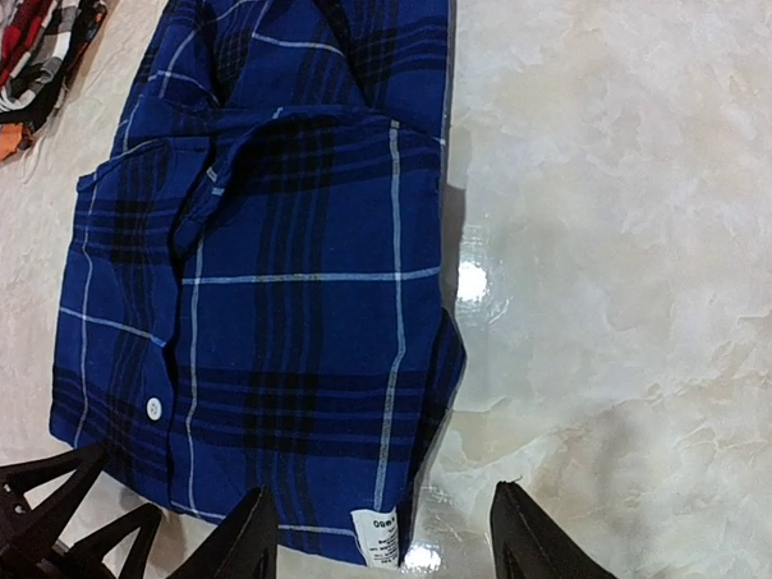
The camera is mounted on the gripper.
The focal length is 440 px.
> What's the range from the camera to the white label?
roughly 17.0 cm
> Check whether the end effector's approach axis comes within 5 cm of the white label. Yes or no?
no
